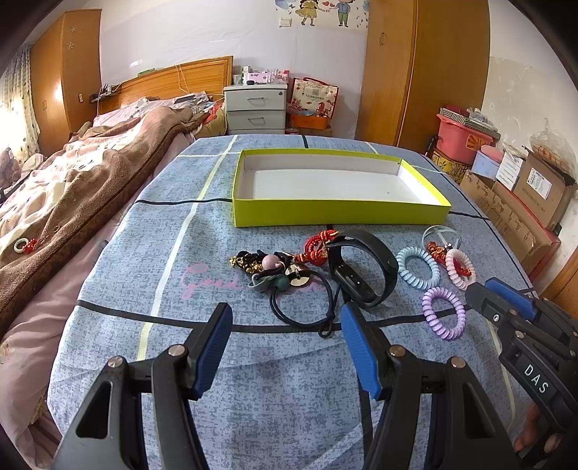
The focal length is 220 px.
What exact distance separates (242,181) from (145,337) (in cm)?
22.2

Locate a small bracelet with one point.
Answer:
[22, 243]

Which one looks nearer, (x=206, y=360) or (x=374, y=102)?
(x=206, y=360)

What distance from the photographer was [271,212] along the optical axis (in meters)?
0.217

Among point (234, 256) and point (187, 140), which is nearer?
point (234, 256)

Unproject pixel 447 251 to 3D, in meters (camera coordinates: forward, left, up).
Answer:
(0.206, -0.186, -0.003)

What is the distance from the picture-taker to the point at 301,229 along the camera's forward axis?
0.229m

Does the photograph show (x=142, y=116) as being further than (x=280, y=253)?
Yes

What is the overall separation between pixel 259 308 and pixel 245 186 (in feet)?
0.592

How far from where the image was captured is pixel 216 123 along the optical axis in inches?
44.56

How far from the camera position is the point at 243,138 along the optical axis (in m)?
0.448

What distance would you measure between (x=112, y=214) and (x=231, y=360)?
51.4cm

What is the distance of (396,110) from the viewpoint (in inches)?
36.32

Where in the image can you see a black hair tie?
(300, 307)

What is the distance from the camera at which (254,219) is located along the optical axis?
22.1 centimetres

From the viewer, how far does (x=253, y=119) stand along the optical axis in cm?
124.0

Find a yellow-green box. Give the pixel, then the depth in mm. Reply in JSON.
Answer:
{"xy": [340, 212], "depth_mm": 224}

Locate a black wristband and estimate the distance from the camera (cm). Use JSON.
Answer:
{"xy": [361, 268], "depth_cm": 19.5}

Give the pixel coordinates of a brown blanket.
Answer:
[72,195]

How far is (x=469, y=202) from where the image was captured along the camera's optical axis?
31.6 cm

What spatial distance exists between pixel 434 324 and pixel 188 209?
0.926 feet

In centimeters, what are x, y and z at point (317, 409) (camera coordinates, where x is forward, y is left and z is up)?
(11.0, -1.9, -9.8)
